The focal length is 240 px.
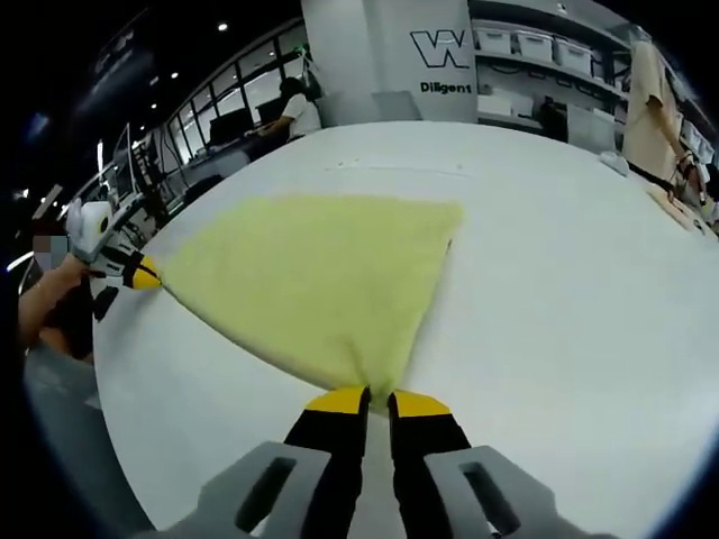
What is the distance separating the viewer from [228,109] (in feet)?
9.564

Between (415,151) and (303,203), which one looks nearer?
(303,203)

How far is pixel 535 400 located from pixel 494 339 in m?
0.050

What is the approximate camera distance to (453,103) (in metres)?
1.779

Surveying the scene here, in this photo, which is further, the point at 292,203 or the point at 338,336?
the point at 292,203

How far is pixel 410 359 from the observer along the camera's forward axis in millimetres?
138

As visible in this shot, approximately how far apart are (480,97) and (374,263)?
1914 mm

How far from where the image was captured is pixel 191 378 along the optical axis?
142mm

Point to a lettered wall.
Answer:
(456, 55)

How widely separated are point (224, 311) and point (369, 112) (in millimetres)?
1910

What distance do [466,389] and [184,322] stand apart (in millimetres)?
260

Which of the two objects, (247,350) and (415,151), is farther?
(415,151)

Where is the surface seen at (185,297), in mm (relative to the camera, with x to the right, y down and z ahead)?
(-217, 18, 212)

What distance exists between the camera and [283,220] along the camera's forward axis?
283mm

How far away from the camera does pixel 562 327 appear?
13.0cm

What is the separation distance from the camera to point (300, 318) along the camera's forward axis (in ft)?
0.537

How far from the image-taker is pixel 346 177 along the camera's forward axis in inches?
14.55

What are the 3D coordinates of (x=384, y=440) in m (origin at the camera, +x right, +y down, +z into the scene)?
(0.006, 0.085, 0.105)
